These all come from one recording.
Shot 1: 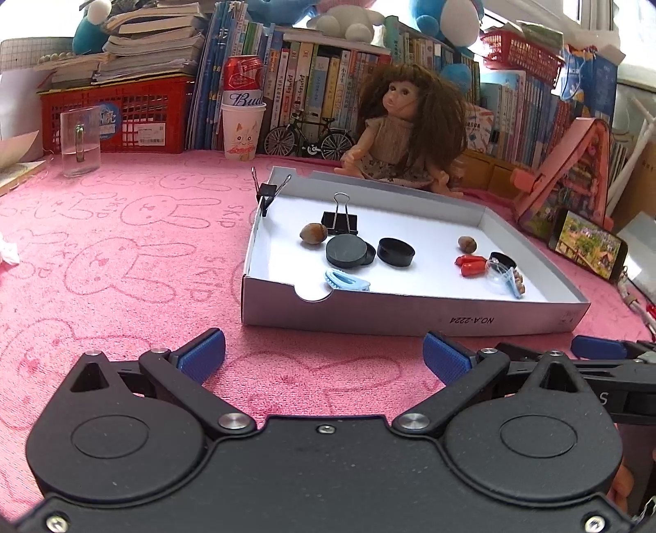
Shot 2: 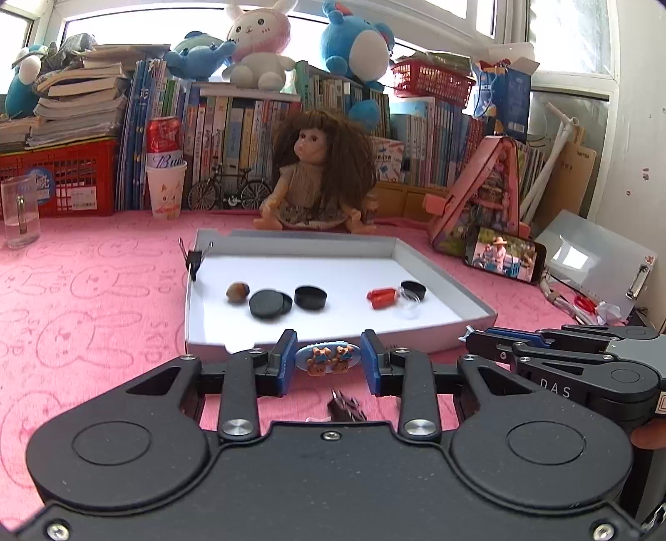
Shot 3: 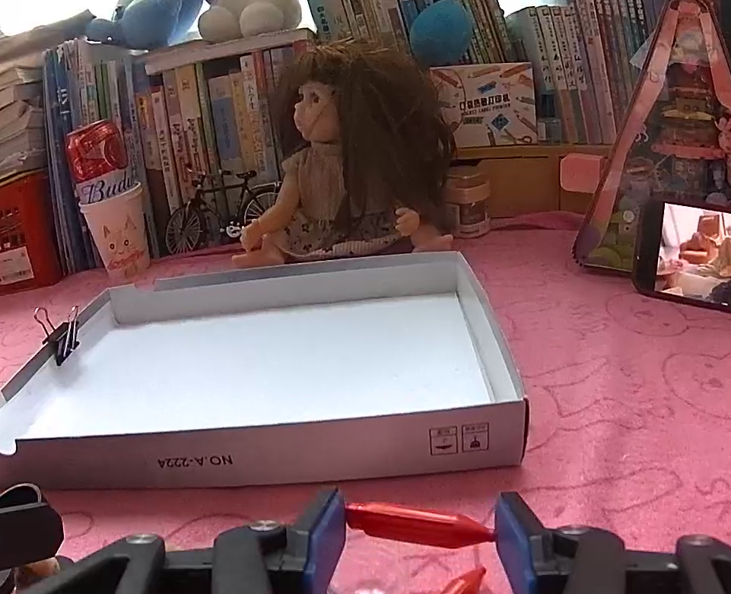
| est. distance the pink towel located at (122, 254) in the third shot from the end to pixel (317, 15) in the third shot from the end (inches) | 25 |
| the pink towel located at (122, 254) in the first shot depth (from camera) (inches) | 8 |
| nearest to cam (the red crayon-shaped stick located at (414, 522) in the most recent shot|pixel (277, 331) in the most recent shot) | red crayon-shaped stick located at (414, 522) in the most recent shot |
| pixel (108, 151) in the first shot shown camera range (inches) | 19 |
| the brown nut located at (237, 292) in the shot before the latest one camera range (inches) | 12 |
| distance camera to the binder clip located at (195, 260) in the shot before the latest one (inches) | 12 |
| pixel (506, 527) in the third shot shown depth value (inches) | 4 |
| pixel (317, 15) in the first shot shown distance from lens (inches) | 21 |
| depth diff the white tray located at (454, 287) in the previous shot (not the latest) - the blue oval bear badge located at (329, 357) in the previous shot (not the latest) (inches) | 9 |
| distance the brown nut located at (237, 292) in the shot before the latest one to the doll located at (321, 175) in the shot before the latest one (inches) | 12 |
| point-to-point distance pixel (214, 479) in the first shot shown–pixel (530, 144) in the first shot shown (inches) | 32 |
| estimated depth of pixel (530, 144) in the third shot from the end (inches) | 23 |
